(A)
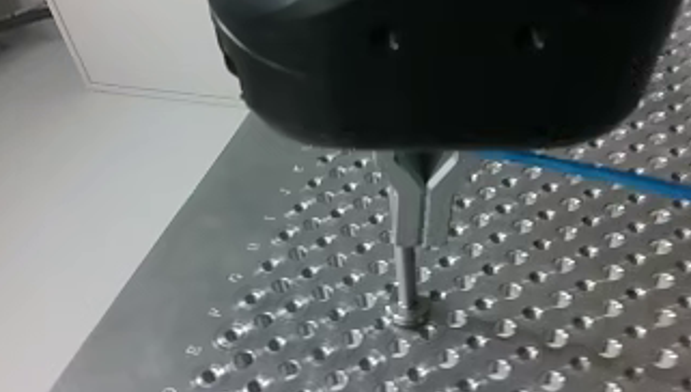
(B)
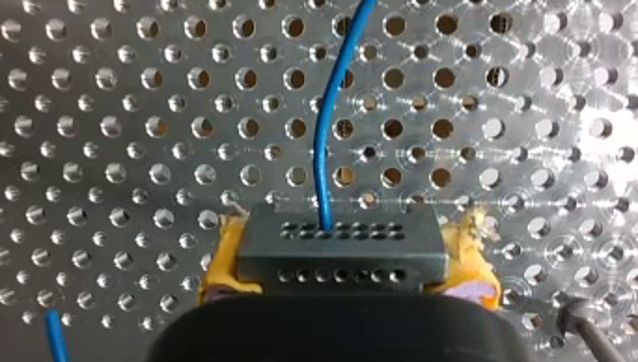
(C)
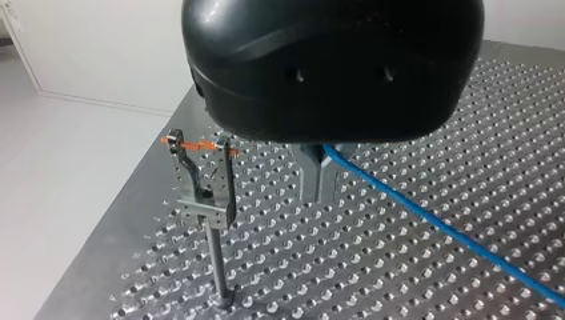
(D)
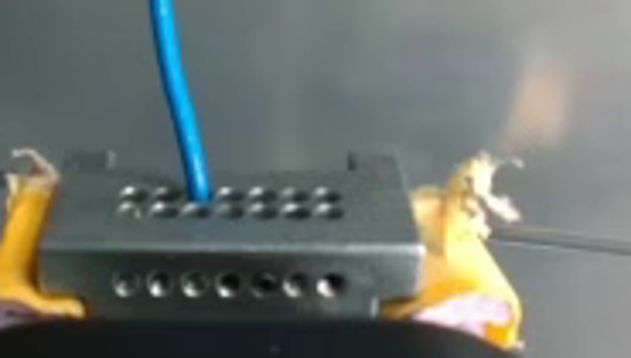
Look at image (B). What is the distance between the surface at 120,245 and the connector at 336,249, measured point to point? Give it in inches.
6.8

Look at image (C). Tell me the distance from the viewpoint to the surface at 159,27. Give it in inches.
50.8

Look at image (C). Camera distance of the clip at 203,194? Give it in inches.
9.3

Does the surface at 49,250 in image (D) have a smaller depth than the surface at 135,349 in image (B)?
Yes

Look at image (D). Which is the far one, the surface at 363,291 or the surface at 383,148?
surface at 383,148

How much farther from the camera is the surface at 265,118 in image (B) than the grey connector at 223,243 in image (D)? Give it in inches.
5.0

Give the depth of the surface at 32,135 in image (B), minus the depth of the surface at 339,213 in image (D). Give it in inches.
5.4

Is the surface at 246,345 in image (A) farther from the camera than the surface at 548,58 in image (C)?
No

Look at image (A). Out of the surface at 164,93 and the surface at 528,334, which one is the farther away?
surface at 164,93

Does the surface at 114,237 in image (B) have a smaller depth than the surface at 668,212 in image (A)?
Yes

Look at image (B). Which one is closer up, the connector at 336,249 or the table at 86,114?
connector

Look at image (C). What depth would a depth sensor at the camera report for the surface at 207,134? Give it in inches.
18.3

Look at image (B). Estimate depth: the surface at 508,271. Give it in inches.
9.1

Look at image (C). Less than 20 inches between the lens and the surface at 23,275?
No

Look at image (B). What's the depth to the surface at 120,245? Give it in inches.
10.1

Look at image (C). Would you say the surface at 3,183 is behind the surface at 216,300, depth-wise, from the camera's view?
Yes

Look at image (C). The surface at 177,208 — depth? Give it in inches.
15.3

